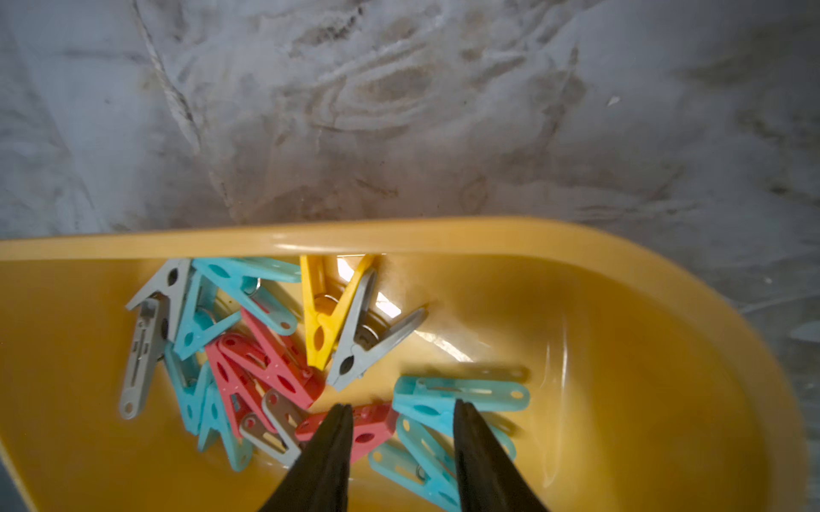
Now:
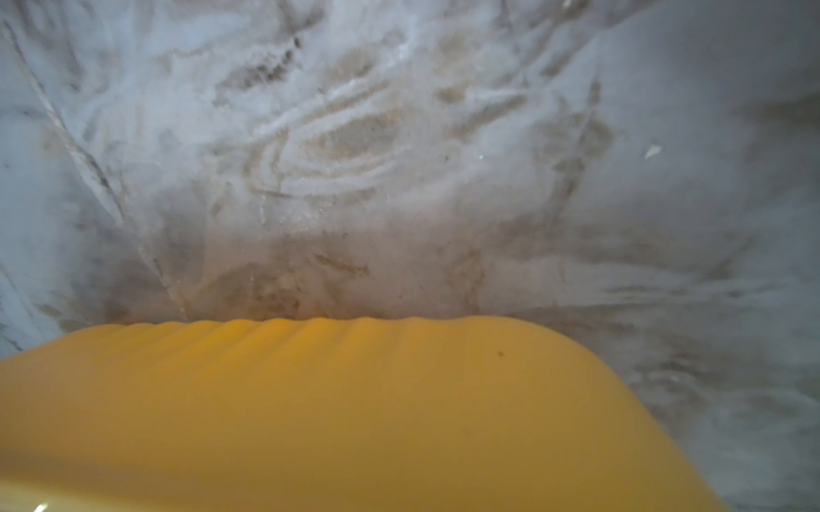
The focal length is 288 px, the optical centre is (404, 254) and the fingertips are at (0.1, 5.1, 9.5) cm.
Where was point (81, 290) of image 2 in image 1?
[153, 210]
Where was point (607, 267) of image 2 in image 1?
[580, 190]
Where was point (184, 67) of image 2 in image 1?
[269, 26]
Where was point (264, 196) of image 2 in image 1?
[320, 130]
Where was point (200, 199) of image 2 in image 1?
[268, 132]
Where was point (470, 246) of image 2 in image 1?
[478, 173]
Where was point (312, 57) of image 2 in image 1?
[370, 22]
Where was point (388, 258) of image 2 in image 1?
[414, 182]
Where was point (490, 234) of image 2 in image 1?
[493, 163]
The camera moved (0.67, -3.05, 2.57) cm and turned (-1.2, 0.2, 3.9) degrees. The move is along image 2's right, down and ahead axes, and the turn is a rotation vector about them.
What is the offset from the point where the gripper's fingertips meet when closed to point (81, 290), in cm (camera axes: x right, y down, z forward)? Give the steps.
Same point in image 1: (153, 210)
Lens distortion: small, but non-square pixels can throw off triangulation
Estimated depth ≈ 12.6 cm
Right of the camera = (x - centre x) × depth / focal length = (81 - 404) × 12.6 / 288 = -14.1 cm
Down from the camera = (y - centre y) × depth / focal length = (290 - 254) × 12.6 / 288 = 1.6 cm
From the fingertips = (right, down, depth) - fingertips = (-14.1, 1.6, 12.6) - (0.1, 5.1, 9.5) = (-14.2, -3.5, 3.1) cm
Between the fingers? no
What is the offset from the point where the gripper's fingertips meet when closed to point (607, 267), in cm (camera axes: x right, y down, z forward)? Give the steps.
Same point in image 1: (580, 190)
Lens distortion: small
Corrected for the turn = (580, 190) rotated by (1.2, -0.2, -3.9) degrees = (575, 172)
Parallax in y = 172 - 267 = -95 px
Pixels from centre = 172 - 254 = -82 px
Depth = (focal length × move down - pixels from centre × move ahead) / parallax = (288 × (-3.05) - (-82) × 2.57) / (-95) = (-878.4 - (-210.74)) / (-95) = -667.66 / (-95) = 7.0 cm
Right of the camera = (x - centre x) × depth / focal length = (607 - 404) × 7.0 / 288 = 4.9 cm
Down from the camera = (y - centre y) × depth / focal length = (267 - 254) × 7.0 / 288 = 0.3 cm
From the fingertips = (right, down, depth) - fingertips = (4.9, 0.3, 7.0) - (0.1, 5.1, 9.5) = (4.8, -4.8, -2.5) cm
Between the fingers? no
